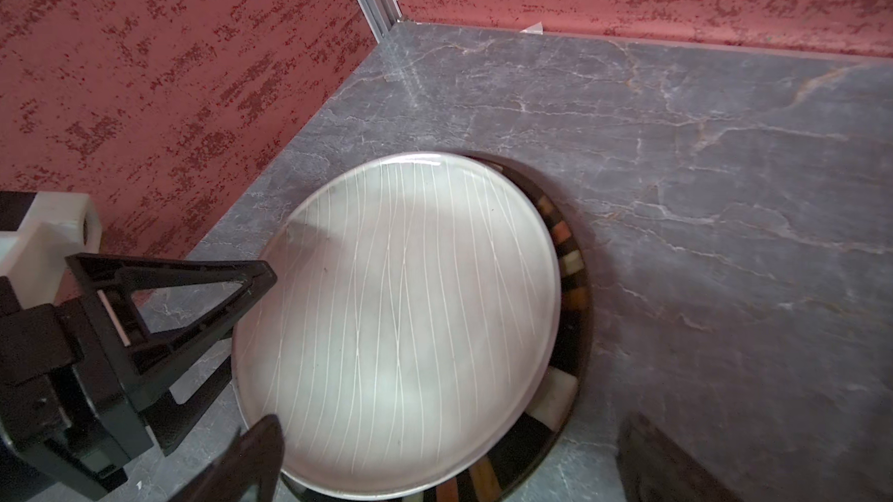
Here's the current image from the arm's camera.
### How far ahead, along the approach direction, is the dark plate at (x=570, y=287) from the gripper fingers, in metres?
0.098 m

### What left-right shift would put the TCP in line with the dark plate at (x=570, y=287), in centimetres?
right 6.8 cm

